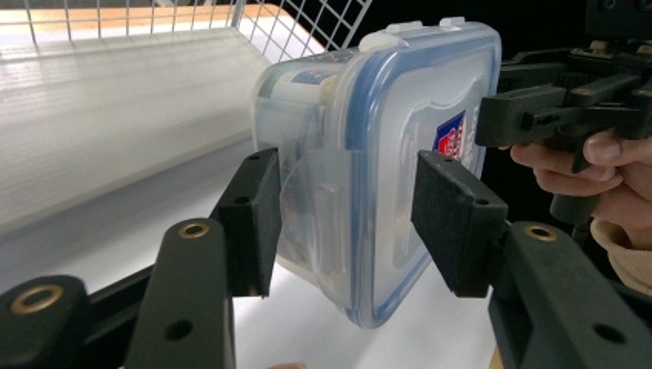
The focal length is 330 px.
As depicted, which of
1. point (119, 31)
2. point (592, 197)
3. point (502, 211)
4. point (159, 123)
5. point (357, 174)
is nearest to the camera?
point (502, 211)

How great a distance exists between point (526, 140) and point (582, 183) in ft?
0.279

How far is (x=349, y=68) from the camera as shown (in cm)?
9.7

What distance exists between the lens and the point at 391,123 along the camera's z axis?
0.338ft

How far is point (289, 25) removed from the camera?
52.6 cm

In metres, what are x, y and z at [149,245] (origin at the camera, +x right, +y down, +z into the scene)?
(-0.127, 0.044, 0.240)

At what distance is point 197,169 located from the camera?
29.4 cm

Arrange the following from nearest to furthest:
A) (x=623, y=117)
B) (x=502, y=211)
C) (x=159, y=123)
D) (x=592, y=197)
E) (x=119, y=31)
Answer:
(x=502, y=211) < (x=623, y=117) < (x=592, y=197) < (x=159, y=123) < (x=119, y=31)

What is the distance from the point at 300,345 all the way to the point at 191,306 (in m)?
0.215

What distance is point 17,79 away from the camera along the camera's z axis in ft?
0.831

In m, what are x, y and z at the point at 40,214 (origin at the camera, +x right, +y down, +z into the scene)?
(-0.181, 0.019, 0.210)

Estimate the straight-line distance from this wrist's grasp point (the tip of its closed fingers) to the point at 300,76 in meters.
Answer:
0.034

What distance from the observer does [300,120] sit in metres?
0.105

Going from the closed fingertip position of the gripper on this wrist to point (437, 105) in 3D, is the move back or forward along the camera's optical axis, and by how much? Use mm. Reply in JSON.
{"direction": "forward", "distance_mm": 25}

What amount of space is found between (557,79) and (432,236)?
16.8cm

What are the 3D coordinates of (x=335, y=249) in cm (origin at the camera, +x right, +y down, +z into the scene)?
(0.3, 2.2, 11.4)

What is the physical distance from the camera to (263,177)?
0.301 ft

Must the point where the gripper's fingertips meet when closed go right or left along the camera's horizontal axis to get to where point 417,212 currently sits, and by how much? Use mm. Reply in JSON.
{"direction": "right", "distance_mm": 26}

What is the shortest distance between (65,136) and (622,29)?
1.201 feet

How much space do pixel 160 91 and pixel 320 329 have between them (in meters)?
0.255

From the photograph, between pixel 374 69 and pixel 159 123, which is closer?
pixel 374 69

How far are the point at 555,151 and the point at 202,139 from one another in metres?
0.272

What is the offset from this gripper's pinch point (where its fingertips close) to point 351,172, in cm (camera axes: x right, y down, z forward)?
(0.3, 0.1, -1.0)

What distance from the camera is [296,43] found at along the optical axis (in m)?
0.495

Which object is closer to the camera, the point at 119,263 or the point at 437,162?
the point at 437,162

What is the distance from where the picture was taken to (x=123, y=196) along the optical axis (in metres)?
0.252

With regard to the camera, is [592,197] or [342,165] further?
[592,197]
